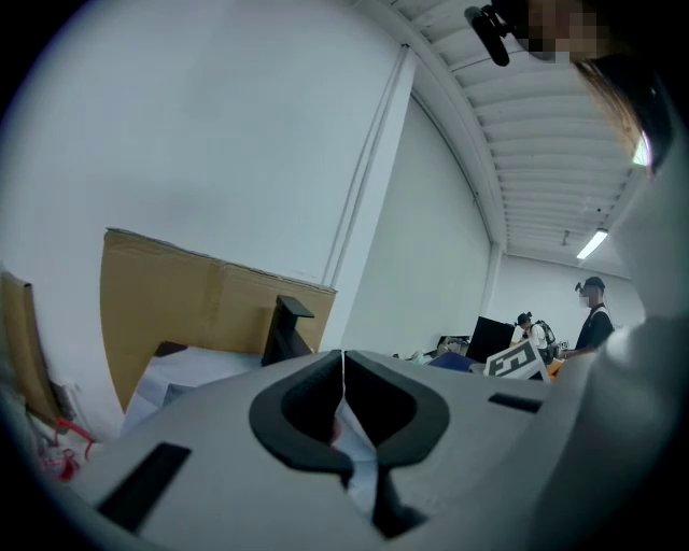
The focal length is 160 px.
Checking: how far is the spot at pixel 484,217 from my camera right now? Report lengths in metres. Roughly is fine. 2.19
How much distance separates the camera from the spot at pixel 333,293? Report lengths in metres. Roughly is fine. 0.47
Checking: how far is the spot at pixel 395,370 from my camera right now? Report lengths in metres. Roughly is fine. 0.08
